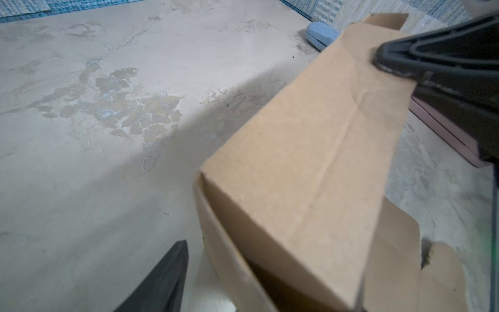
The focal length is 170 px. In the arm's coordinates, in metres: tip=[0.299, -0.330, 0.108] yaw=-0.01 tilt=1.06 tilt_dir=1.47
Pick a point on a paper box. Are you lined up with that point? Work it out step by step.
Paper box: at (310, 162)
Where the gripper would land if lowered vertically: (238, 251)
Gap right in the image ≈ 0.013 m
Gap up in the image ≈ 0.017 m
Image right, in the arm's axes = (cos(yaw), sin(yaw)) = (cos(-0.01), sin(-0.01)) = (1.000, -0.010)
Image up, in the arm's axes = (-sin(yaw), cos(yaw)) = (0.010, 1.000)
Move = gap right * image right + gap up * image up = 0.013 * (1.000, -0.010) + 0.017 * (0.010, 1.000) = (0.013, 0.017) m
New position = tip + move = (0.299, -0.330) + (0.013, 0.017) = (0.312, -0.313) m
Distance to move = sqrt(0.013^2 + 0.017^2) = 0.021 m
Lined up (within 0.02 m)? 0.021 >= 0.02, so no
